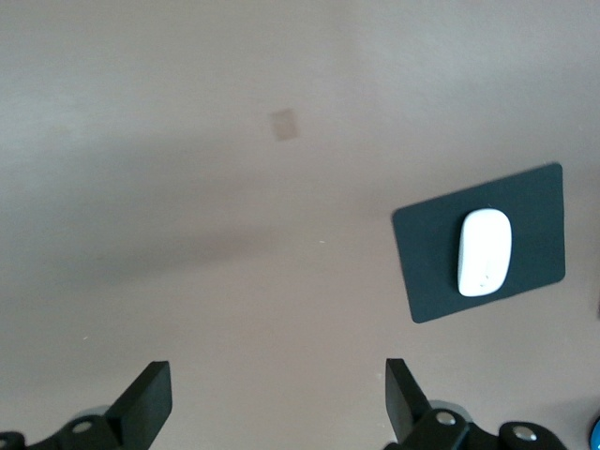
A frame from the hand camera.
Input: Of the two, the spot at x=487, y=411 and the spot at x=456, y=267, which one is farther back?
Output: the spot at x=487, y=411
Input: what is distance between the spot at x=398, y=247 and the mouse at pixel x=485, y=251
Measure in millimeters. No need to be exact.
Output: 100 mm
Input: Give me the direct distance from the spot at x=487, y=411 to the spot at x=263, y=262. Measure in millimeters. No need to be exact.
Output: 412 mm
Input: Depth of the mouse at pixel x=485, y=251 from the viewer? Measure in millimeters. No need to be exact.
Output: 425 mm
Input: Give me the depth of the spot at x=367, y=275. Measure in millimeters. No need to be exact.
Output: 444 mm
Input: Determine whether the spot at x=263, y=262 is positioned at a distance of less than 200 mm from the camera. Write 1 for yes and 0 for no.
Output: 0
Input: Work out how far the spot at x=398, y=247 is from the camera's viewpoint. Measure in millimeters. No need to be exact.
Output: 436 mm
